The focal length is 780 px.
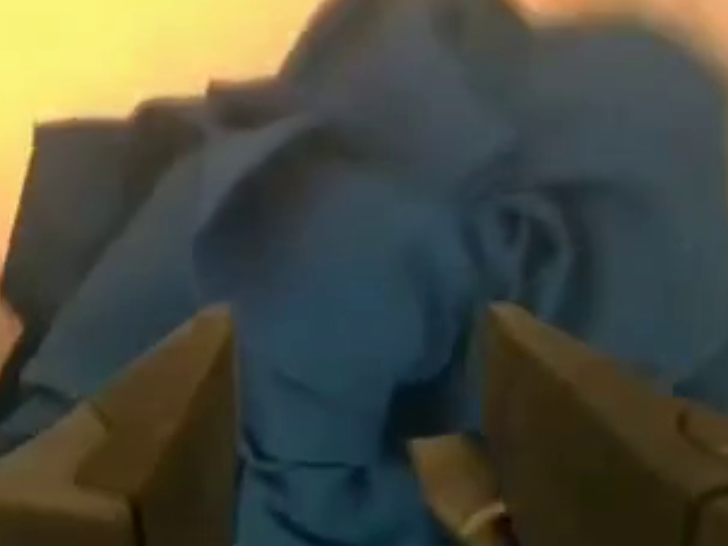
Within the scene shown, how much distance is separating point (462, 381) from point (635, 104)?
92mm

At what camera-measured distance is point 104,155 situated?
262 mm

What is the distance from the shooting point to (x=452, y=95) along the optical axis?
0.21m

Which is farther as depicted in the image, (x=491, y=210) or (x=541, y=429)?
(x=491, y=210)

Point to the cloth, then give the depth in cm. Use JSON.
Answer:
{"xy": [464, 193], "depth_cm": 21.2}

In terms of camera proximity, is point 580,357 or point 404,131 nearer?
point 580,357

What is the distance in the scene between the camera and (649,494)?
69mm

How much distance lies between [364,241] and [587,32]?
0.307 feet

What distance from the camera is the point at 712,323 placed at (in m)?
0.23

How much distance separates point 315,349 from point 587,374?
0.412 ft

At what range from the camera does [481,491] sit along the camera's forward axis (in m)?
0.23

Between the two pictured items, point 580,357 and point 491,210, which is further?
point 491,210

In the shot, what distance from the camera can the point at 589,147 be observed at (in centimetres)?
22.2

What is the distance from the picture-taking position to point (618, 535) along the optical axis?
0.07 meters

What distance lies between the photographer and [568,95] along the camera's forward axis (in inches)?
8.87

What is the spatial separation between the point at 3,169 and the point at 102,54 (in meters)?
0.07

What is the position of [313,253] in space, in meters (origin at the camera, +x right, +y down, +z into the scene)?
(-0.014, -0.005, 0.205)

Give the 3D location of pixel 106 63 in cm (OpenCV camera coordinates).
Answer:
(-11.5, -9.4, 33.0)
